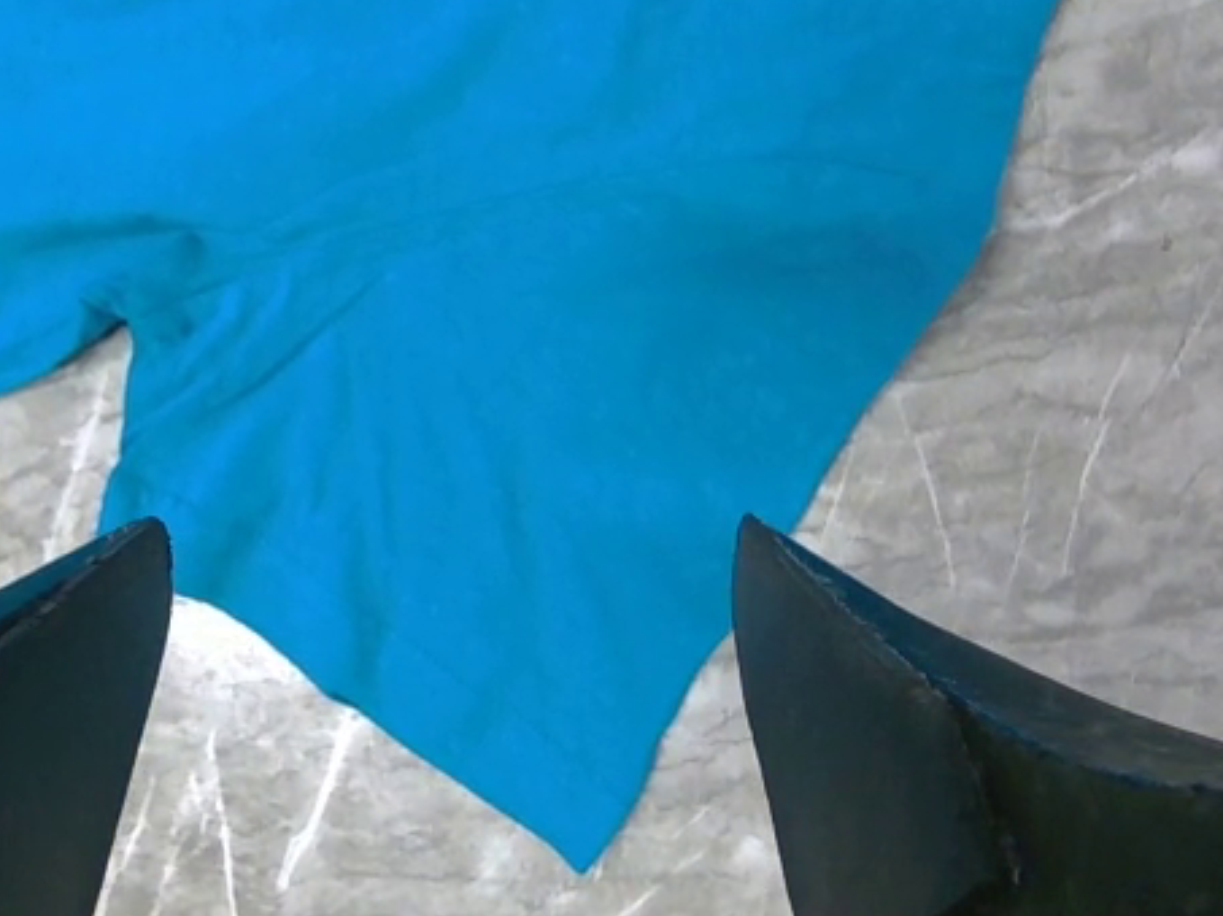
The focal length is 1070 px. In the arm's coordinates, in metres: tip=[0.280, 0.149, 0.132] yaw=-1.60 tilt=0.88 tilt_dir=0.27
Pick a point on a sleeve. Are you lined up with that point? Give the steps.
Sleeve: at (492, 587)
Going straight down, the gripper lands at: (630, 471)
Gap right in the picture ≈ -0.035 m
Gap up in the picture ≈ -0.031 m
Picture right, in the arm's axes = (cos(yaw), sin(yaw)) = (cos(-1.60), sin(-1.60)) = (-0.029, -1.000)
Picture up, in the arm's axes = (-sin(yaw), cos(yaw)) = (1.000, -0.029)
Move = gap right * picture right + gap up * picture up = -0.035 * (-0.029, -1.000) + (-0.031) * (1.000, -0.029) = (-0.030, 0.036) m
New position = tip + move = (0.280, 0.149) + (-0.030, 0.036) = (0.250, 0.185) m
Distance to move = sqrt((-0.030)^2 + 0.036^2) = 0.047 m
Lined up (within 0.02 m)? 0.047 >= 0.02, so no
